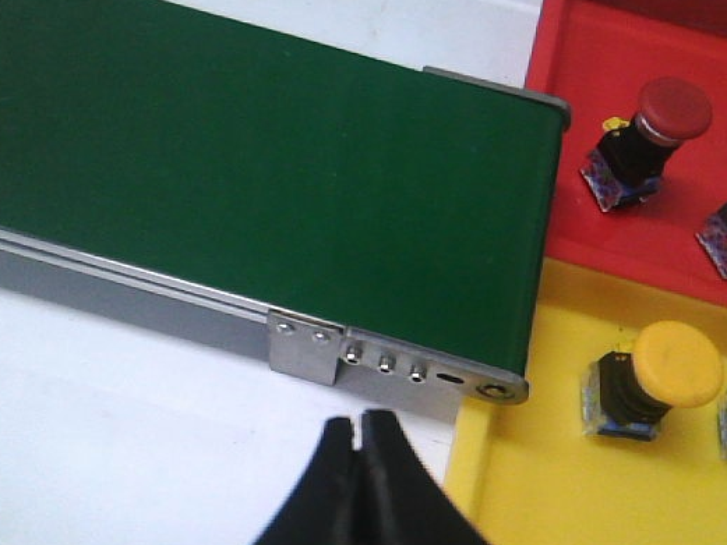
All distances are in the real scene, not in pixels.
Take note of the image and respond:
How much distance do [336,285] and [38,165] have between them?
0.471 ft

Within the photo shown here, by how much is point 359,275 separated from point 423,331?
37 millimetres

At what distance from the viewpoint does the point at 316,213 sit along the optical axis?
31.0cm

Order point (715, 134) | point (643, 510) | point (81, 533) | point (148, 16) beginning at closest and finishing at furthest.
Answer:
point (81, 533) → point (643, 510) → point (148, 16) → point (715, 134)

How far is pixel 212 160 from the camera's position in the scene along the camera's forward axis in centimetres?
31.7

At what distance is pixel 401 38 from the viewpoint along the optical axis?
461 mm

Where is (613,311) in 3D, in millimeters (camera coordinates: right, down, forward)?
(133, 21, 370)

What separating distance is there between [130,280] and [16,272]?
0.102 m

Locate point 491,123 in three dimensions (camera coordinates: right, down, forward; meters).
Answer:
(0.064, -0.074, 0.344)

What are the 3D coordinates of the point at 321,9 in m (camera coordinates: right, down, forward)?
(-0.028, -0.177, 0.466)

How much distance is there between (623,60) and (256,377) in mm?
324

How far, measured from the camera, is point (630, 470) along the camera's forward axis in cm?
33.7

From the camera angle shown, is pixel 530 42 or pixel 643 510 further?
pixel 530 42

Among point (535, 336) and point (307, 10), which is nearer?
point (535, 336)

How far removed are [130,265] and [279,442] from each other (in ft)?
0.364

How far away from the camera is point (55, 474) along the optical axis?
1.026 ft

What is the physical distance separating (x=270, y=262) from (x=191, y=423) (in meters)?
0.094

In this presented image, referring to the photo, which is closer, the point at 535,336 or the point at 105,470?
the point at 105,470

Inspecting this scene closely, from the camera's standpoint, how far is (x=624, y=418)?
12.48 inches

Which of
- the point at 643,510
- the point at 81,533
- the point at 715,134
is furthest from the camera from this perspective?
the point at 715,134

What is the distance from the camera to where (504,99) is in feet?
1.155

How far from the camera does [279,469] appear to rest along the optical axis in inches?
12.78

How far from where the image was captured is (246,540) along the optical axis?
0.309m
